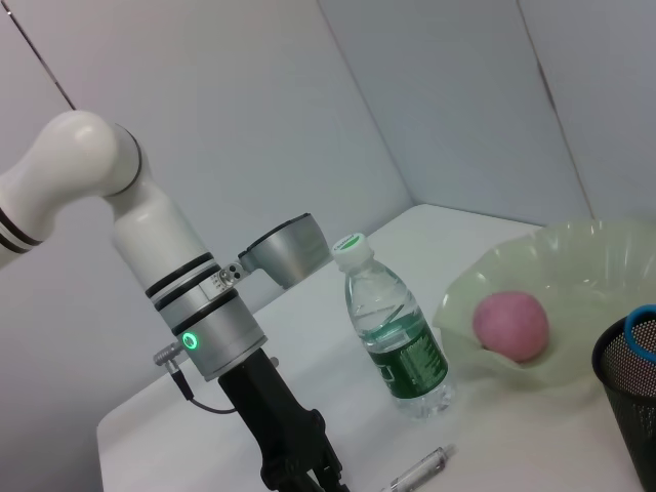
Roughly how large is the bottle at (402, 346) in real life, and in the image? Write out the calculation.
Actual size ≈ 18.0 cm
Opposite edges: (343, 238), (438, 412)
Size in pixels = √((438 - 343)² + (412 - 238)²) = 198 px
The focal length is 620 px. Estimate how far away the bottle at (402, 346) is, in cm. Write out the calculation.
Depth = focal length · actual size / size in pixels = 620 · 18.0 / 198 = 56.4 cm
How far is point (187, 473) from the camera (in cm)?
66.7
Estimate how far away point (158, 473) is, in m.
0.694
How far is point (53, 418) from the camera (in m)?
0.878
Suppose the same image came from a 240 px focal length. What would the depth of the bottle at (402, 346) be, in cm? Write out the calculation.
Depth = focal length · actual size / size in pixels = 240 · 18.0 / 198 = 21.8 cm
